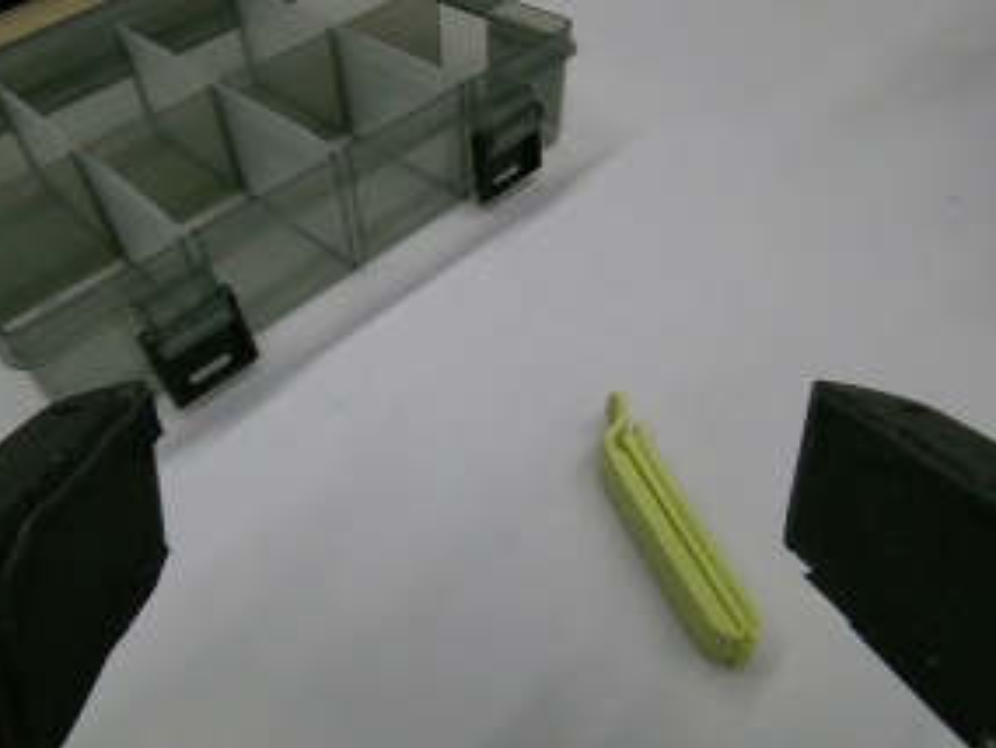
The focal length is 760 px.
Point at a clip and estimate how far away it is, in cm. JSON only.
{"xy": [679, 543], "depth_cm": 15.6}
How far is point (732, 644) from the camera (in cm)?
14.4
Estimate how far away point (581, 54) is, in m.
0.31
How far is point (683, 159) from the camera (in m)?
0.26
